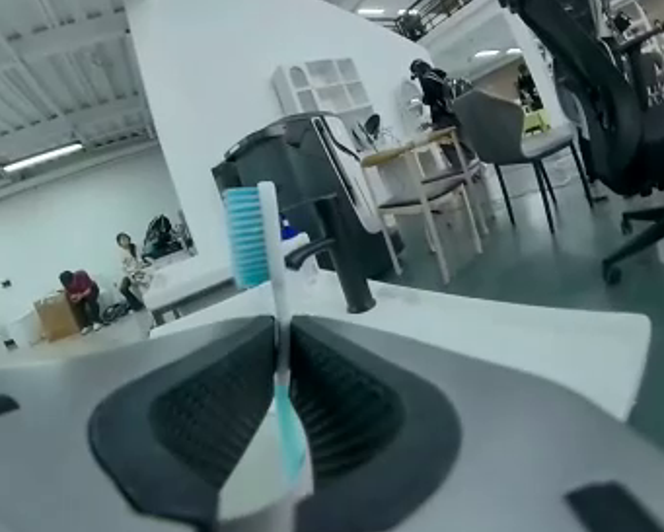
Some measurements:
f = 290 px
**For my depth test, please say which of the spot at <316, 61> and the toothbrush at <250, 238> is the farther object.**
The farther one is the spot at <316, 61>.

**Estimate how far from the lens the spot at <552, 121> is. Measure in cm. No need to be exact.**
Depth: 448 cm.

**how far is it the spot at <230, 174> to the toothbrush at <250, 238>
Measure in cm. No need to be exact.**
~194 cm

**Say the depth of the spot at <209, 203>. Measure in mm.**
Roughly 1696 mm from the viewpoint.

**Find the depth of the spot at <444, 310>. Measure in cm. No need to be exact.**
Estimated at 37 cm.

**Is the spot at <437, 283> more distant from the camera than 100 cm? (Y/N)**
Y

